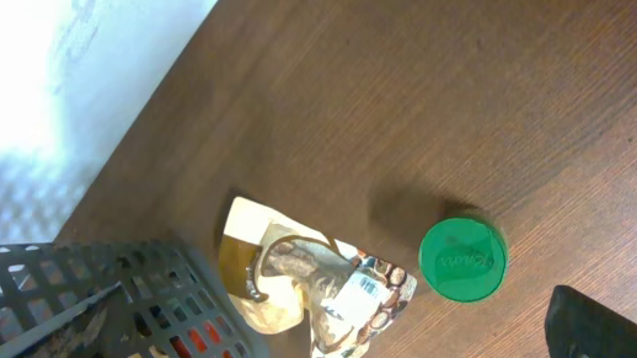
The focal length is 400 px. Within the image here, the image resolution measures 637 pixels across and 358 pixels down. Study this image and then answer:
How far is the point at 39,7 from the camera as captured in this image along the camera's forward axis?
0.38 m

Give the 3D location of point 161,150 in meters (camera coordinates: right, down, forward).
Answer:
(-0.208, -0.038, 0.545)

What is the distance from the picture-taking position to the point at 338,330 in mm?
386

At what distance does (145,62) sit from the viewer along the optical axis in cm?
50.3

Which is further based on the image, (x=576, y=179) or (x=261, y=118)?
(x=261, y=118)

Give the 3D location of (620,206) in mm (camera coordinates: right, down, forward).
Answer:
(256, 23, 322)

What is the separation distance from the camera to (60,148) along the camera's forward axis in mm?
520

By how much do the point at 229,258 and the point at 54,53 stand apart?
10.94 inches

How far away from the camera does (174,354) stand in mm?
370

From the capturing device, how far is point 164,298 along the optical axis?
416 millimetres

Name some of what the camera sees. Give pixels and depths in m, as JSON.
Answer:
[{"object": "small green-lidded jar", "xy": [462, 260], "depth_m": 0.302}, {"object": "basket", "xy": [138, 298], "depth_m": 0.394}]

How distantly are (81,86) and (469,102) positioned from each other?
43.1 centimetres

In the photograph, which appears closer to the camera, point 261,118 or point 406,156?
point 406,156

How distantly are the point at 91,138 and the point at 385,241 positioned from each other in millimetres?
408

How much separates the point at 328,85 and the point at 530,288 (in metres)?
0.28

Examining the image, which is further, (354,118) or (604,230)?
(354,118)

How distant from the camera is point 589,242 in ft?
1.09

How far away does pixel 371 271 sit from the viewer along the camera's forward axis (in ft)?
1.36
